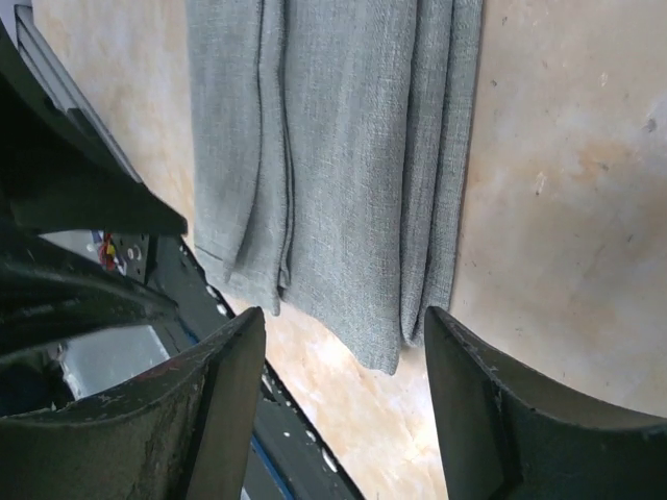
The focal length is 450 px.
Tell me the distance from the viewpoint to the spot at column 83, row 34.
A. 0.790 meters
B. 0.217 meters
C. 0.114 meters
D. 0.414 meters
D

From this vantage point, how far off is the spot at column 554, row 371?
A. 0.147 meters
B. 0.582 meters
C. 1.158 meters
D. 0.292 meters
A

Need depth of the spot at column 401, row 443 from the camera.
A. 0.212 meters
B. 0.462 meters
A

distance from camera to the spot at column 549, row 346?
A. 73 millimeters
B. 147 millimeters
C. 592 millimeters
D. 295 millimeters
B

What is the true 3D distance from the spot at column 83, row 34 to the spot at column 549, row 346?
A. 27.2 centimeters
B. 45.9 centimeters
B

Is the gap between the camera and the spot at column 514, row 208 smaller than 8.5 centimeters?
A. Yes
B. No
B

